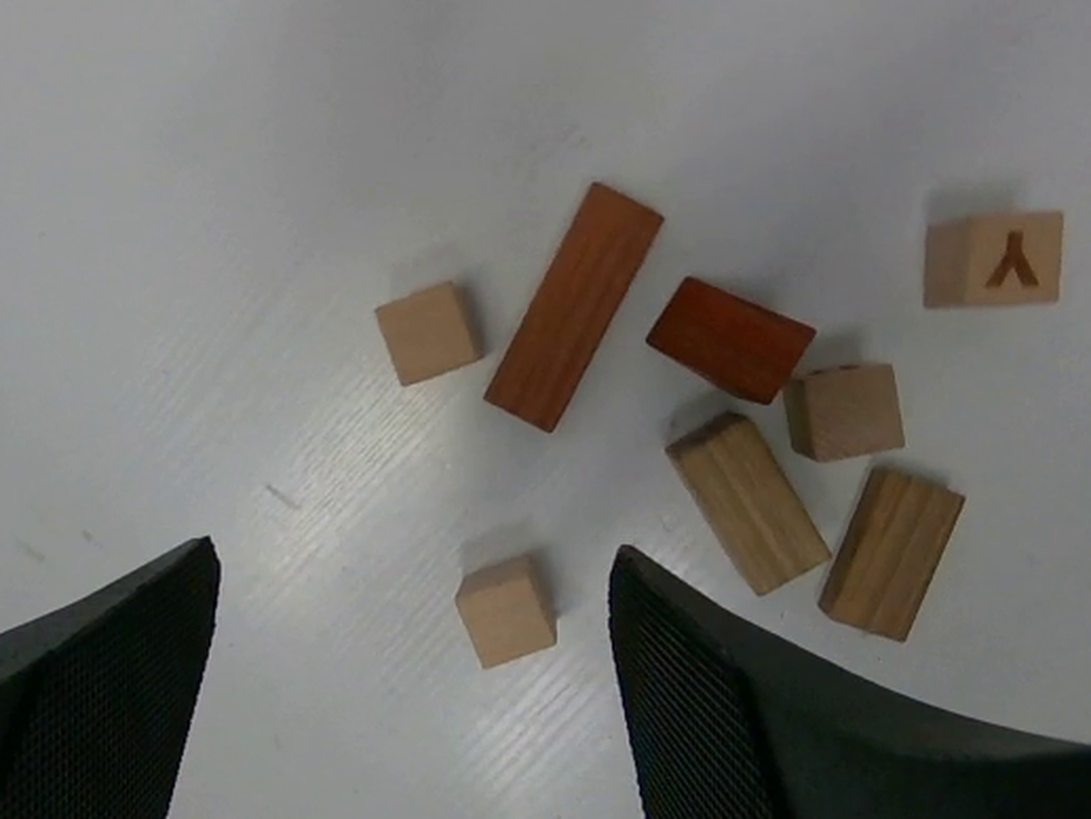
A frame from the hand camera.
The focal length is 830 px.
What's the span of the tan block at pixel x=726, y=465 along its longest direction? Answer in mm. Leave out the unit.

61

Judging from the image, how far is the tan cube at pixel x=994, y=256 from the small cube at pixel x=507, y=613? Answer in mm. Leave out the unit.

203

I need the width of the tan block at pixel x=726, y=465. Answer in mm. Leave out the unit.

30

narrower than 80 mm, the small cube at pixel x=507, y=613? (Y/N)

Y

